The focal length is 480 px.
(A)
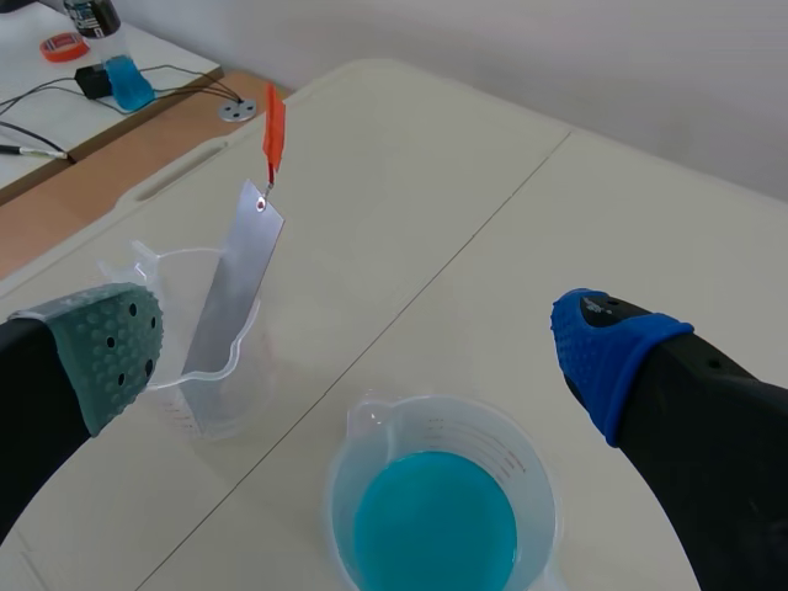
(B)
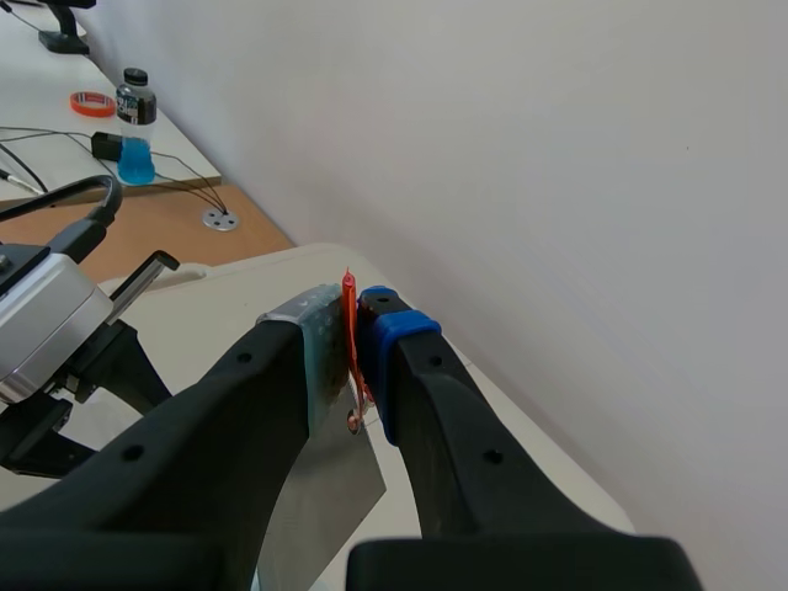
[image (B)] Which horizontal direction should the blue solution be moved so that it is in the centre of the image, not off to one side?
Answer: right
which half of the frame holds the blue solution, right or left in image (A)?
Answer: left
